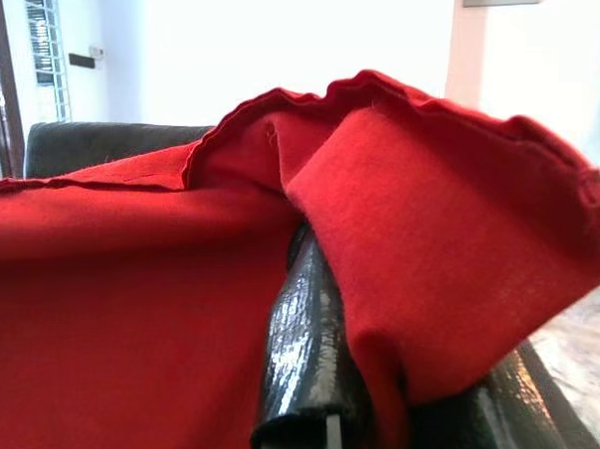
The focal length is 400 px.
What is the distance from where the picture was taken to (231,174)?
89mm

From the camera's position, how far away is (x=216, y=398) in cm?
9.1

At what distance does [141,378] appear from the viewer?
0.095m

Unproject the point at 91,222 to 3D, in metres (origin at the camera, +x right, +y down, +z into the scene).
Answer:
(-0.044, -0.001, 0.084)

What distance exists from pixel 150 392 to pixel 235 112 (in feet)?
0.220

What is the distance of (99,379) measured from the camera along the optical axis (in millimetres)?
97

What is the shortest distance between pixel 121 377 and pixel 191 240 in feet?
0.127

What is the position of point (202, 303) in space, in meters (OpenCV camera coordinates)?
(-0.023, 0.019, 0.095)

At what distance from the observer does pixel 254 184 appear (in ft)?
0.291

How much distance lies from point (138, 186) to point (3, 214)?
30mm

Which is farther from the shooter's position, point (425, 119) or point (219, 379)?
point (219, 379)

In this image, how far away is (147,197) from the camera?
3.40 inches

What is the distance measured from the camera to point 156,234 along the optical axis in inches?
3.40

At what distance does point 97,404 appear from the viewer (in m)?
0.097

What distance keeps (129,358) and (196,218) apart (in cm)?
3.9

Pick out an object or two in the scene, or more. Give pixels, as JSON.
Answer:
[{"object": "fabric", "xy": [416, 254]}]

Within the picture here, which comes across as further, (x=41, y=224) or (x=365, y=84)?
(x=41, y=224)
